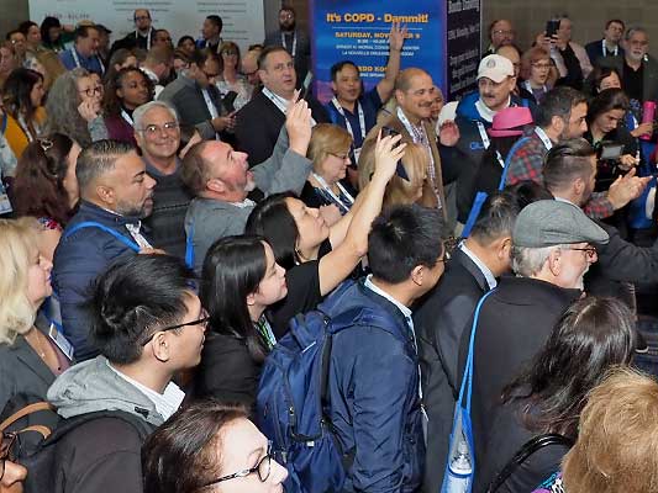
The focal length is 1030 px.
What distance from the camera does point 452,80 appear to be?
7899 mm

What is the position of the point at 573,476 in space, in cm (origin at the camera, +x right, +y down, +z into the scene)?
(47, 44, 195)

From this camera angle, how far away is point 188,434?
80.3 inches

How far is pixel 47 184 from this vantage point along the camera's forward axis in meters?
4.41

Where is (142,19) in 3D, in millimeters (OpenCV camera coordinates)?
(-2116, -2596, 11934)

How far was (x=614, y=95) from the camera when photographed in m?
6.08

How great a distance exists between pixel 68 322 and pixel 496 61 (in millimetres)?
3777

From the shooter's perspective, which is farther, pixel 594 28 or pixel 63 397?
pixel 594 28

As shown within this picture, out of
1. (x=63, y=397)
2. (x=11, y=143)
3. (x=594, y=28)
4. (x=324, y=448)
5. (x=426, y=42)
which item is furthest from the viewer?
(x=594, y=28)

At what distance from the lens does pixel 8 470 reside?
83.2 inches

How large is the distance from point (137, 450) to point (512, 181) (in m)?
3.22

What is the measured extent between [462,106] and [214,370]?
404cm

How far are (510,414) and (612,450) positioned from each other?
23.1 inches

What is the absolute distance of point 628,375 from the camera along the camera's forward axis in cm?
208

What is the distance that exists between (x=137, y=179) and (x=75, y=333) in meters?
0.68

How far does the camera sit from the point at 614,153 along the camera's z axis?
559 cm

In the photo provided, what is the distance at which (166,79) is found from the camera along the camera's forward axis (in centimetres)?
907

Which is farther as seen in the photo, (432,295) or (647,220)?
(647,220)

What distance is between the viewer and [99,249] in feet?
11.9

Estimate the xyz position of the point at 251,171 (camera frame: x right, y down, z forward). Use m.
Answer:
(-0.37, -0.36, 5.01)

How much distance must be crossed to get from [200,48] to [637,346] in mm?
8701

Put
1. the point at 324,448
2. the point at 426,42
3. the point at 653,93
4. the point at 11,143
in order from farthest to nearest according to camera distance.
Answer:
the point at 653,93 > the point at 426,42 > the point at 11,143 > the point at 324,448

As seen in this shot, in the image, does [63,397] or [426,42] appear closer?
[63,397]
